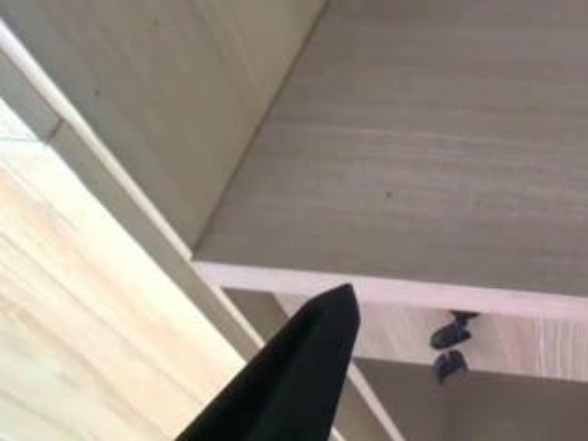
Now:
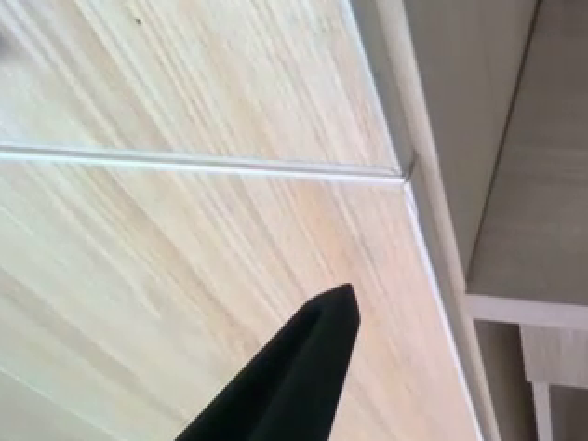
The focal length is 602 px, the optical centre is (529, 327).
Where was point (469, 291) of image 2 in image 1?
[195, 258]
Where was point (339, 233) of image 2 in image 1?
[25, 199]
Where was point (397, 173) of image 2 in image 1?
[33, 138]
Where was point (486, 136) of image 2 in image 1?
[220, 113]
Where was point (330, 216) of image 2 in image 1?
[6, 182]
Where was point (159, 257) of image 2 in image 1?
out of view
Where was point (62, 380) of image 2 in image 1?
out of view
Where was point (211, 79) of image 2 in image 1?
out of view
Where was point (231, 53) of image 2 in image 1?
out of view
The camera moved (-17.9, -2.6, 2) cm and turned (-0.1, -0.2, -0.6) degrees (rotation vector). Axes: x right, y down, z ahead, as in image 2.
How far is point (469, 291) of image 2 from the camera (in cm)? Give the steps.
In image 1: (195, 258)
Lens distortion: small
With the camera's turn undone = (195, 258) rotated by (0.1, 0.2, 0.6) degrees = (198, 254)
Parallax in x = 198 - 469 = -271 px
Pixels from centre = 198 - 529 = -331 px
Depth = (focal length * move right - pixels from centre * move ahead) / parallax = (602 * (-17.9) - (-331) * 2) / (-271) = (-10775.8 - (-662)) / (-271) = -10113.8 / (-271) = 37.3 cm
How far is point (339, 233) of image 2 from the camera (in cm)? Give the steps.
In image 1: (25, 199)
Lens distortion: too large to triangulate
Depth by eye ~ 30.8 cm
